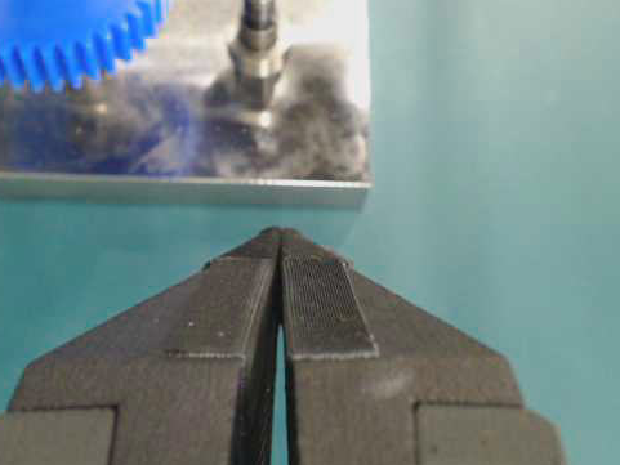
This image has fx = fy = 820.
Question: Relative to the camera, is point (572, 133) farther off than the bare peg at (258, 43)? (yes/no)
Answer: Yes.

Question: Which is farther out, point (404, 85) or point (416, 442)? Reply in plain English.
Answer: Point (404, 85) is more distant.

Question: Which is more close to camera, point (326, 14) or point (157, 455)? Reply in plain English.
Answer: Going with point (157, 455).

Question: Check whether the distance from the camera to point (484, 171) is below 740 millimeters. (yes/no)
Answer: Yes.

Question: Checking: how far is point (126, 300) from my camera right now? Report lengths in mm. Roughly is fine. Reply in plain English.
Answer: Roughly 279 millimeters from the viewpoint.

